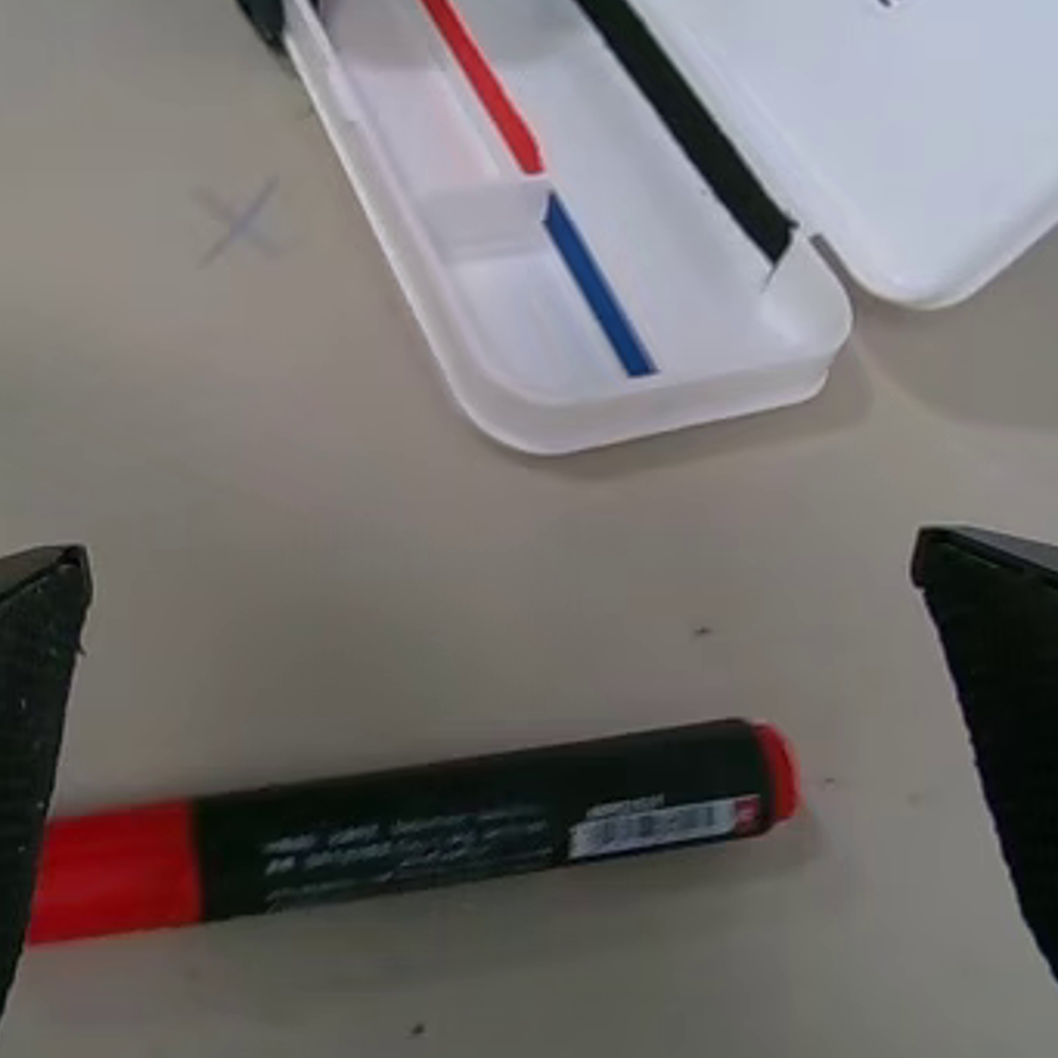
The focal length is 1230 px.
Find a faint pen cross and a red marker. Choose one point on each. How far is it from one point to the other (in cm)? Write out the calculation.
Faint pen cross: pixel (243, 218), depth ≈ 27.0 cm
Red marker: pixel (414, 829), depth ≈ 17.8 cm
Gap in the image plane ≈ 11.4 cm
Depth gap = 27.0 - 17.8 = 9.2 cm
Total distance = √(gap in the image plane² + depth gap²) = √(11.4² + 9.2²) = 14.6 cm
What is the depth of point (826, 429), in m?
0.27
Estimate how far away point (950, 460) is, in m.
0.27
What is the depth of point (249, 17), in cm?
30.0
